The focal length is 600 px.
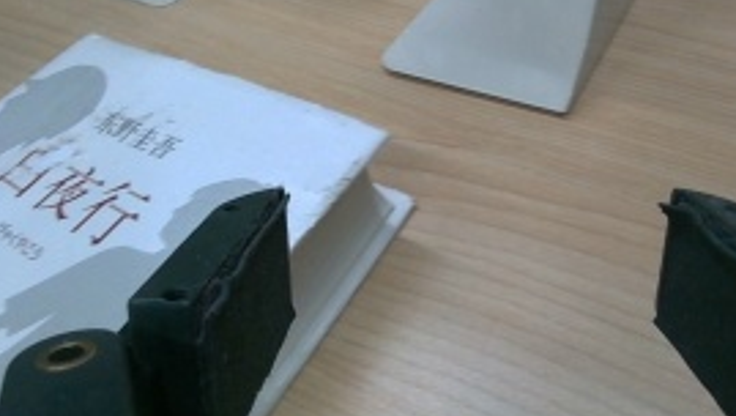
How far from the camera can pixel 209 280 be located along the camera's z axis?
7.4cm

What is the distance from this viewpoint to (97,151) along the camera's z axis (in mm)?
189

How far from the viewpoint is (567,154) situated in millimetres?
197

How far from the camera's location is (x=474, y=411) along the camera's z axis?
155mm

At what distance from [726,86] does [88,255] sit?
0.687ft

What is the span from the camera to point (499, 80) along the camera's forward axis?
8.82 inches

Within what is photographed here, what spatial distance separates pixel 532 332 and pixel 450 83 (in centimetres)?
10.8

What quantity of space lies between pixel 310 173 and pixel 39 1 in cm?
29.1

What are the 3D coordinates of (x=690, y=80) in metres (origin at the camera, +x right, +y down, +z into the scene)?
(0.117, -0.046, 0.203)

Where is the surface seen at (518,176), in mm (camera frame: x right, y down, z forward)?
(51, -11, 197)

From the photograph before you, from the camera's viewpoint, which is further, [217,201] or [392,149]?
[392,149]

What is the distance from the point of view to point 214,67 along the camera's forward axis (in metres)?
0.279

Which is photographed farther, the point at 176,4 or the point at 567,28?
the point at 176,4

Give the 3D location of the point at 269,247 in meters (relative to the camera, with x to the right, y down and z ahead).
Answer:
(-0.014, 0.006, 0.089)

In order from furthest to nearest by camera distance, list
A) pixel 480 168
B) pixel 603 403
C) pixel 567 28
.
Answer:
1. pixel 567 28
2. pixel 480 168
3. pixel 603 403

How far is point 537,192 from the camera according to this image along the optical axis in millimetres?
191

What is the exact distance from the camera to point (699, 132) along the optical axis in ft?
0.619

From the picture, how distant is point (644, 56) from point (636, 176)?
6.0 cm

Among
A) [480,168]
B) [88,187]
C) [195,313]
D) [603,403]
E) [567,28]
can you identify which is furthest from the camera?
[567,28]

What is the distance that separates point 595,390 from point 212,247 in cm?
11.3

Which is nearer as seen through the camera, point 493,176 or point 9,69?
point 493,176

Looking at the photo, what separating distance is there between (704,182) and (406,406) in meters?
0.114

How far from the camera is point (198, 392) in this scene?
0.071 metres
